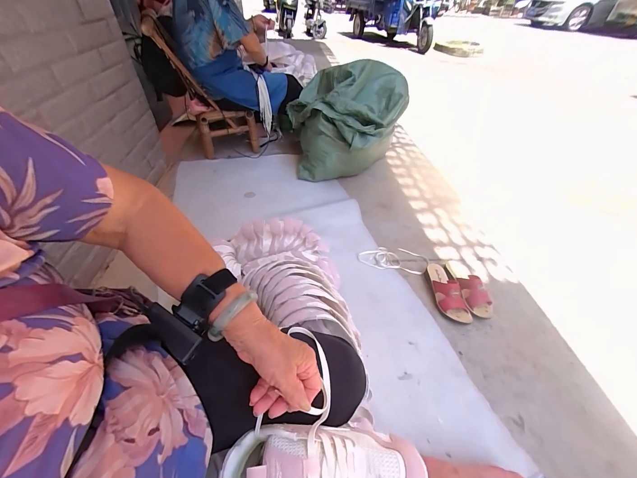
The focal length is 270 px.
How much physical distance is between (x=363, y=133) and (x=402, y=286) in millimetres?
663

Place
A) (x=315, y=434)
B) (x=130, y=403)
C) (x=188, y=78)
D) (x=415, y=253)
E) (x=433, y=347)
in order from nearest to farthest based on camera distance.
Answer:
(x=130, y=403) → (x=315, y=434) → (x=433, y=347) → (x=415, y=253) → (x=188, y=78)

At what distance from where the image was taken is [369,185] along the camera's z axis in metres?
1.352

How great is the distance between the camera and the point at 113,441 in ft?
0.725

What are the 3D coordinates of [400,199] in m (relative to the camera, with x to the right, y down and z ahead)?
(0.392, -0.186, 1.303)

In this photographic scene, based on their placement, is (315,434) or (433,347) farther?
(433,347)

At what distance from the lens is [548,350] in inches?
31.90

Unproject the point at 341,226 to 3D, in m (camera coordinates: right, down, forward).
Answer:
(0.093, -0.052, 1.115)

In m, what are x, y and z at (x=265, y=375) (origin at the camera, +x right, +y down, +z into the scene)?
(-0.054, 0.142, 0.283)

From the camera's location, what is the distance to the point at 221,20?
1056 mm

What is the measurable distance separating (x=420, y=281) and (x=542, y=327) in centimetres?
36.9

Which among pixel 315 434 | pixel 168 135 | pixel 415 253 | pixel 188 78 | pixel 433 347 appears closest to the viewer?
pixel 315 434

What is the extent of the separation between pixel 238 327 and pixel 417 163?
1.564m

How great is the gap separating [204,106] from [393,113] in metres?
0.893

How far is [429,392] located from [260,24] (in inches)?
68.10

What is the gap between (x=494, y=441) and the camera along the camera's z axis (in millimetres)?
626

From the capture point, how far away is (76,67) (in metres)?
0.802

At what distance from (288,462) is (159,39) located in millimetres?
1419

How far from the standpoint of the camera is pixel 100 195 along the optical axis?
0.245m

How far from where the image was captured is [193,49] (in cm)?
111.4

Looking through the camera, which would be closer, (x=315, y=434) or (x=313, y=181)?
(x=315, y=434)

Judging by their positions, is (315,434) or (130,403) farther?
(315,434)

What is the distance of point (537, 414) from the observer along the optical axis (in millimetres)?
693
